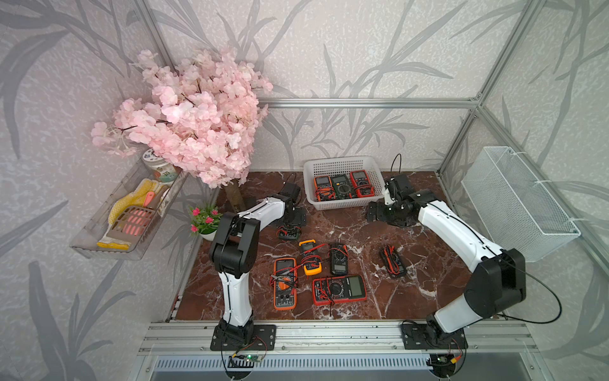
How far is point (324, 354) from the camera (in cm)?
73.1
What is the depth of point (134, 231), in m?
0.606
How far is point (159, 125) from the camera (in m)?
0.583
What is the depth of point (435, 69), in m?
0.885
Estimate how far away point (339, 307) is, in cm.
81.3
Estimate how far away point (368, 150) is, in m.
1.185
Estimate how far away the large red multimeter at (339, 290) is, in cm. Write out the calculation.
Opposite edges: (312, 292), (366, 287)
Real size ~ 19.3 cm
Size in the image = sqrt((366 - 312)**2 + (292 - 287)**2) = 54 px
Focal length ~ 230 px
Depth = focal length * real size / size in the image = 230 * 19.3 / 54 = 82.2 cm
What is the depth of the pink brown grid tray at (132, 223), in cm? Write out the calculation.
Opposite edges: (118, 216), (146, 230)
Real size ~ 7.9 cm
Size in the image = sqrt((146 - 118)**2 + (230 - 216)**2) = 31 px
Depth = focal length * real size / size in the image = 230 * 7.9 / 31 = 58.6 cm
